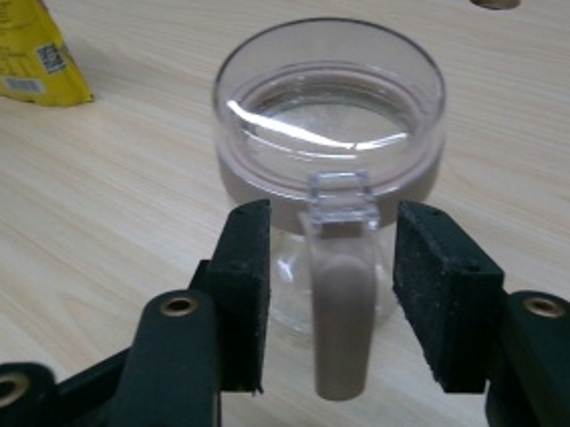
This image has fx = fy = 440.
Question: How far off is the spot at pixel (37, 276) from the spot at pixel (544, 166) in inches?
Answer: 11.8

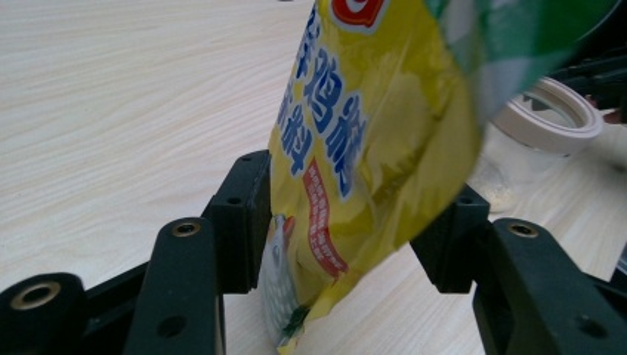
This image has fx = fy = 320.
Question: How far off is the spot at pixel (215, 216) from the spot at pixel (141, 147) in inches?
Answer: 8.5

